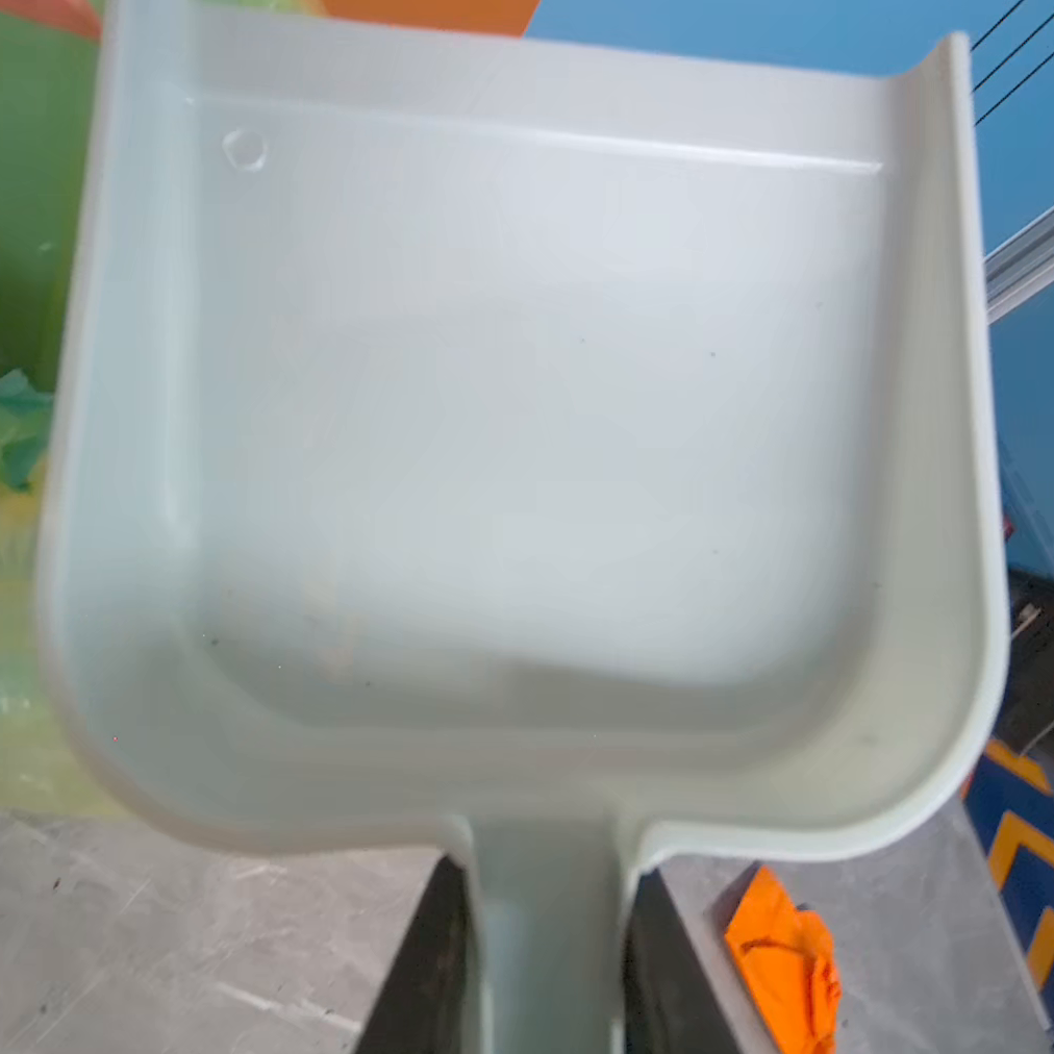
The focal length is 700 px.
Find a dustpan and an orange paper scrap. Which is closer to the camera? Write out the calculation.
Dustpan: pixel (524, 569), depth ≈ 11.2 cm
Orange paper scrap: pixel (781, 942), depth ≈ 48.4 cm
Compare the depths: 11.2 < 48.4
Answer: dustpan
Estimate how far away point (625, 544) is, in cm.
11.4
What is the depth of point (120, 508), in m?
0.10
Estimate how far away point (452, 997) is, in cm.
7.8
